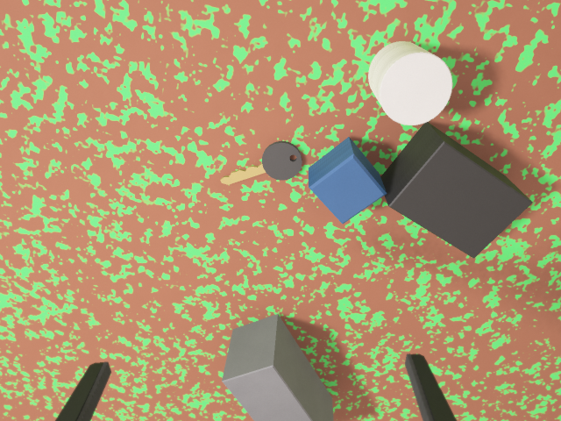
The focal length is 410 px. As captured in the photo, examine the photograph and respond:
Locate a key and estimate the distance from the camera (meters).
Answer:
(271,164), 0.229 meters

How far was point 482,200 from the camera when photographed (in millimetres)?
199

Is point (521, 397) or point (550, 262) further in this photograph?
point (521, 397)

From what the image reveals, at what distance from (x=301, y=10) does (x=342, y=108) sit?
2.01 inches

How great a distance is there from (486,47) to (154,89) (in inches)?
6.57

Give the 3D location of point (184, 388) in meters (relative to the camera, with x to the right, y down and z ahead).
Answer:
(-0.076, 0.142, 0.329)

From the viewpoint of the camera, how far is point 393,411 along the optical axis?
12.99 inches

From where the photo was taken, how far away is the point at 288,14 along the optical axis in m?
0.20

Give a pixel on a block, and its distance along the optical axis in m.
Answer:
[345, 181], 0.204 m

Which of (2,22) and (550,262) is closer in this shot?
(2,22)

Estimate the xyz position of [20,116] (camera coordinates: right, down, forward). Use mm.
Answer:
(-141, -51, 228)

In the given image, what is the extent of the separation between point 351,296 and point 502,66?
0.16 m

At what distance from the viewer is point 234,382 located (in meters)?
0.26

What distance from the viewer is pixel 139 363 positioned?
1.042ft

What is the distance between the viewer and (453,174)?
19.3 centimetres

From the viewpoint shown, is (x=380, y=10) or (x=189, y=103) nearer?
(x=380, y=10)

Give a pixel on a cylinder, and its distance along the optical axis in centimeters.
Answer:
(409, 82), 17.0 centimeters

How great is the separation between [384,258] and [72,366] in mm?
253

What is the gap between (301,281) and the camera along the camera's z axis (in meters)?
0.27

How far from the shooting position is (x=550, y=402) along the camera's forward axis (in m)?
0.32
